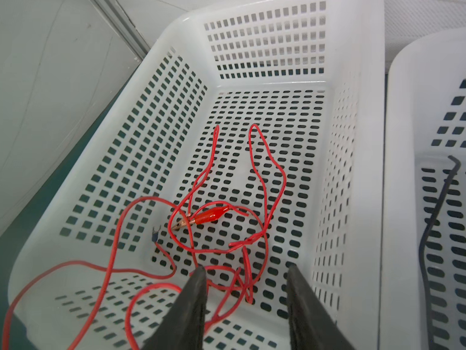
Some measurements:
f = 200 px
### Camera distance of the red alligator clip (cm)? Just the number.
23.8

